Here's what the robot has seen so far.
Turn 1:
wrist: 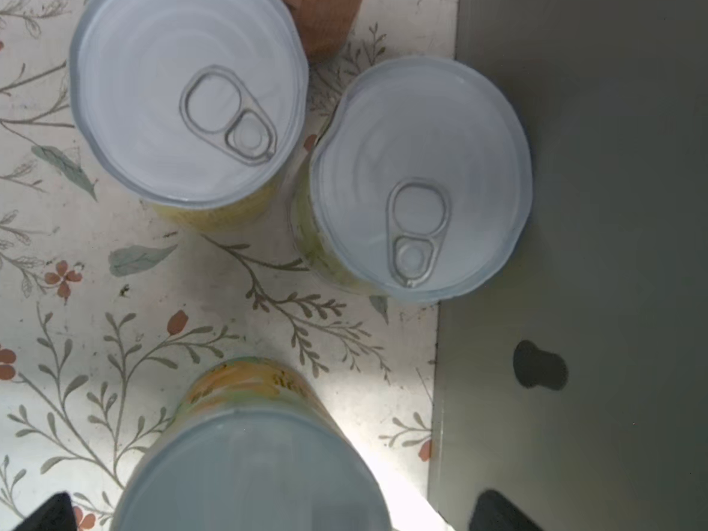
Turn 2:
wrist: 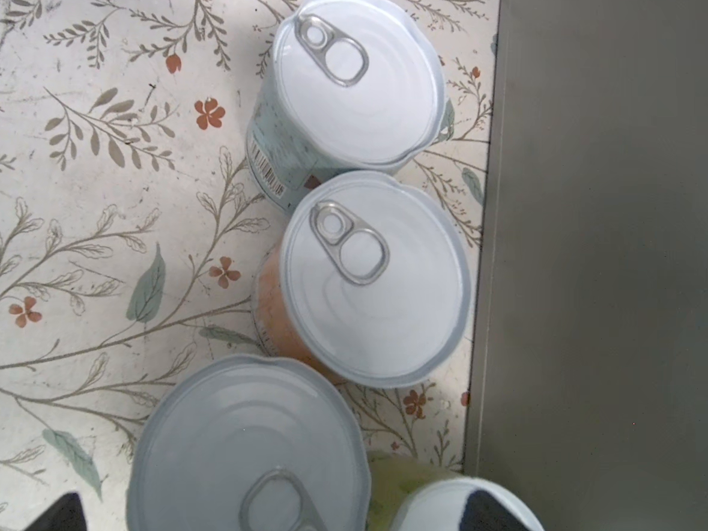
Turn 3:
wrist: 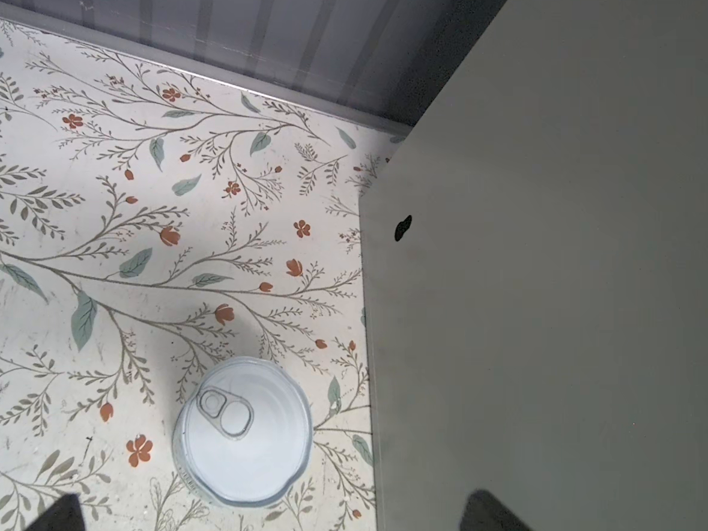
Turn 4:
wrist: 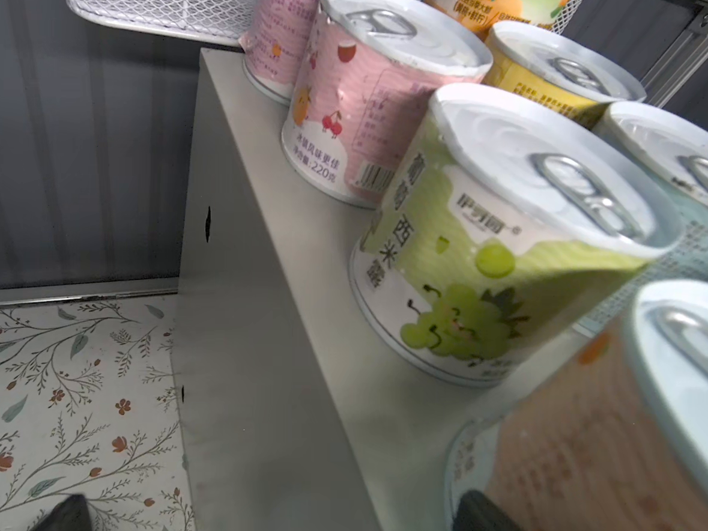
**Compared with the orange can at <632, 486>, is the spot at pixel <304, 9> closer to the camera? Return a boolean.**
False

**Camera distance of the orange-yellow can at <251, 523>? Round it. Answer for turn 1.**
10 centimeters

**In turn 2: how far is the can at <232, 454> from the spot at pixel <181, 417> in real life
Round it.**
2 centimeters

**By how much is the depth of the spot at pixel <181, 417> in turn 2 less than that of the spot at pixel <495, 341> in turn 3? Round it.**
11 centimeters

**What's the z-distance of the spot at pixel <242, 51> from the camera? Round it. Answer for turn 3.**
43 centimeters

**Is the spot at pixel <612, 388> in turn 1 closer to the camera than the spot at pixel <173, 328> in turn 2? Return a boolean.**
True

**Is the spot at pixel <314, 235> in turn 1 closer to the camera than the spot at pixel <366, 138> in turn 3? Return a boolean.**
True

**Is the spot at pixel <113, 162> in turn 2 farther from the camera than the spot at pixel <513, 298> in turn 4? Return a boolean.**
True

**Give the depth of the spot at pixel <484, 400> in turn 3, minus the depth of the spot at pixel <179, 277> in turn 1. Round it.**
5 centimeters

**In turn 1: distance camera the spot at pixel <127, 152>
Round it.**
12 centimeters

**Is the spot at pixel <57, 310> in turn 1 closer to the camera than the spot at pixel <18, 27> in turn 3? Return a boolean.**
True

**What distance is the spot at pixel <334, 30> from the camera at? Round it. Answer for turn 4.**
16 centimeters

